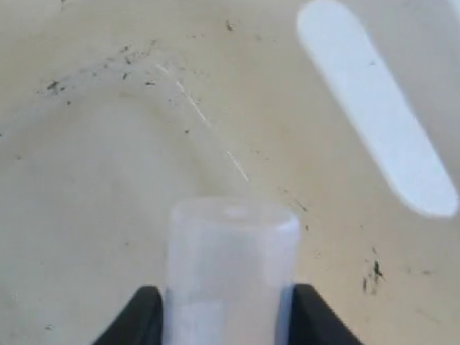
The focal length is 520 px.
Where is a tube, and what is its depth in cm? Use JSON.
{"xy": [233, 247], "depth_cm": 11.0}
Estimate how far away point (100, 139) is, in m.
0.22
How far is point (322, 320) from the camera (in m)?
0.10
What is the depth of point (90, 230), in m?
0.23
